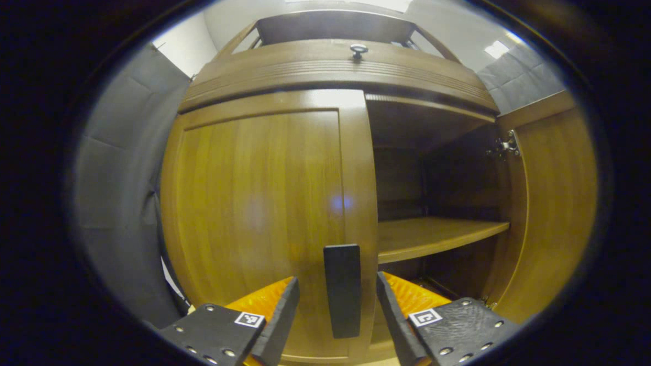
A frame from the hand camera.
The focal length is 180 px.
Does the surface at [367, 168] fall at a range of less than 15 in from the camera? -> Yes.
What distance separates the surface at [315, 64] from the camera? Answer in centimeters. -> That's 20.5 cm.
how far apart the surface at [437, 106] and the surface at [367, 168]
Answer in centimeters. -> roughly 18.1 cm
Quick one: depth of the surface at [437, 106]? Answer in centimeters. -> Somewhere near 21.2 cm.
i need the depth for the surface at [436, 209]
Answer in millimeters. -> It's roughly 473 mm from the lens.
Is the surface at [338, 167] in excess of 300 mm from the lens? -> No.
